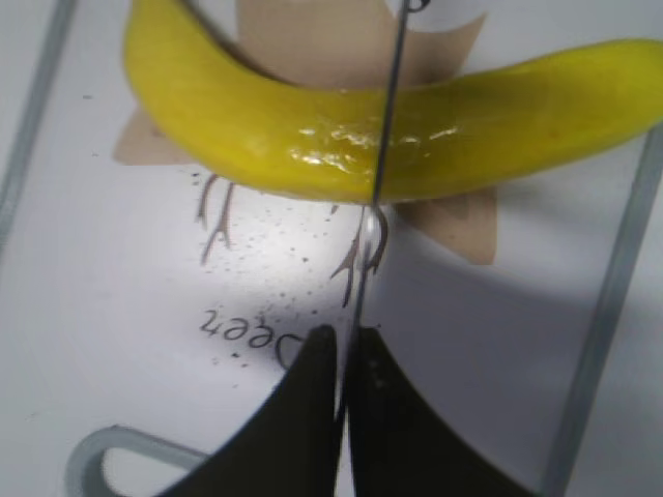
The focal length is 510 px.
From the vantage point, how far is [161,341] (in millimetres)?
196

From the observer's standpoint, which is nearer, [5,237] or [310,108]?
[310,108]

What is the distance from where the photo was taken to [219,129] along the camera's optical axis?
6.19 inches

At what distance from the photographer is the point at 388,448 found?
0.072 m

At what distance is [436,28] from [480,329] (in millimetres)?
109

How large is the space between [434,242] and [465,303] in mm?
25

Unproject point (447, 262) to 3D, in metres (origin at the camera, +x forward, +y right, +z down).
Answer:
(0.183, 0.041, 0.011)

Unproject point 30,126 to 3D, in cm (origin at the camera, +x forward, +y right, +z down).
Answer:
(20.2, -11.9, -4.1)

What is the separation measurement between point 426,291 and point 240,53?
11.1 centimetres

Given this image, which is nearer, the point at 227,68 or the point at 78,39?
the point at 227,68

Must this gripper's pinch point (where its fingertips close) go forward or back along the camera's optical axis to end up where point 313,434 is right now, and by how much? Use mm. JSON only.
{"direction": "back", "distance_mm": 44}

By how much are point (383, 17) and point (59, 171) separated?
13.7cm

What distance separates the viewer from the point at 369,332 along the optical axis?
0.116 metres

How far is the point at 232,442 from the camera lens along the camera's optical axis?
0.074 meters

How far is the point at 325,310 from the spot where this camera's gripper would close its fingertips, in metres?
0.069

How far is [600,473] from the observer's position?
0.601ft

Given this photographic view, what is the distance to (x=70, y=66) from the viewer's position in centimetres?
19.9

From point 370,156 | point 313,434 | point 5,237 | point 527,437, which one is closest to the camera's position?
point 313,434

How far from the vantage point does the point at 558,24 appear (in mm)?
177

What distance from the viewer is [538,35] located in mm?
178

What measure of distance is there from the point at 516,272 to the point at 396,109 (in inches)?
2.97

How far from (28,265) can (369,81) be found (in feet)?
0.492

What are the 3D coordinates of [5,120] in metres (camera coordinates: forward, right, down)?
(0.204, -0.131, -0.044)

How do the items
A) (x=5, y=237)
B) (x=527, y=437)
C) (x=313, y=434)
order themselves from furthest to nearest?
(x=5, y=237)
(x=527, y=437)
(x=313, y=434)

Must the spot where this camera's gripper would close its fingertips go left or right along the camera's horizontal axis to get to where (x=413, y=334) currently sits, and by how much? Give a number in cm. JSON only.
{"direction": "right", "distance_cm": 2.7}

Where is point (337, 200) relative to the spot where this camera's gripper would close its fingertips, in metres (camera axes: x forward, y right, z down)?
(0.042, -0.001, -0.043)

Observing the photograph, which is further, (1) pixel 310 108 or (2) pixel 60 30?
(2) pixel 60 30
